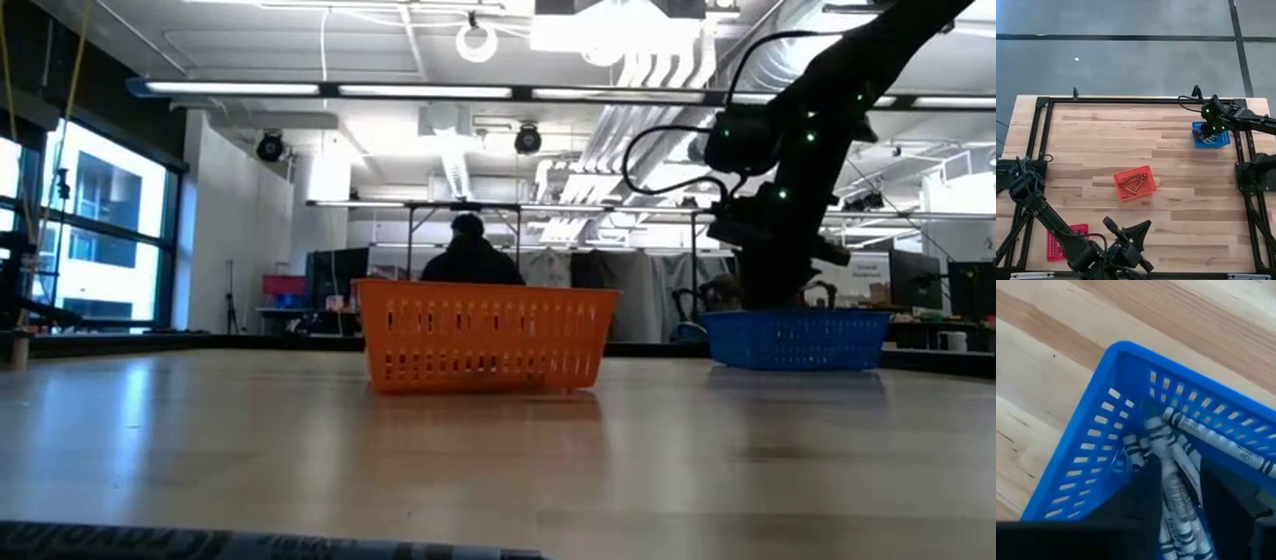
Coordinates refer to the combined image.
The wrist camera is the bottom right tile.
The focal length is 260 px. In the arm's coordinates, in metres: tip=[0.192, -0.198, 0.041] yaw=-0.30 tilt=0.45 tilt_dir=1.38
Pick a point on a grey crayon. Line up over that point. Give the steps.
Grey crayon: at (1174, 477)
Spot straight below the gripper: (1182, 460)
Offset right in the image ~ -0.004 m
Offset up in the image ~ -0.010 m
Image right, in the arm's axes = (cos(yaw), sin(yaw)) = (cos(-0.30), sin(-0.30)) = (0.955, -0.296)
Image up, in the arm's axes = (-sin(yaw), cos(yaw)) = (0.296, 0.955)
Move = offset right * image right + offset up * image up = -0.004 * (0.955, -0.296) + (-0.010) * (0.296, 0.955) = (-0.007, -0.008) m
Goal = tip + move = (0.192, -0.198) + (-0.007, -0.008) = (0.185, -0.206) m
Length of the move = sqrt((-0.007)**2 + (-0.008)**2) = 0.011 m
Lined up to begin with (within 0.02 m)? 0.011 < 0.02, so yes
